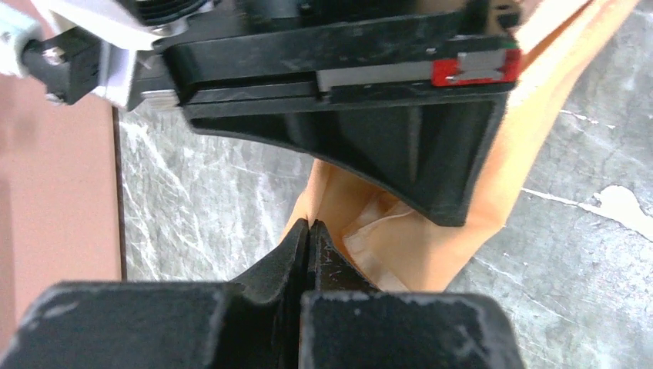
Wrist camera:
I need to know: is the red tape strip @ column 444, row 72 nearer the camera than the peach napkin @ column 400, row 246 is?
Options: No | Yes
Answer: Yes
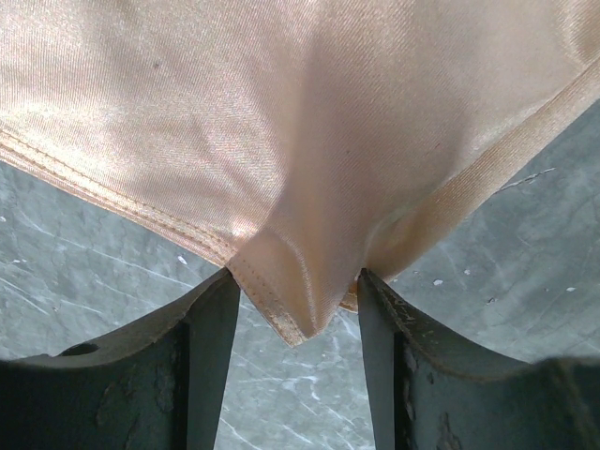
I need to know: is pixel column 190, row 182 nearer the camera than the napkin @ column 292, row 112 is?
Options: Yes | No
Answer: No
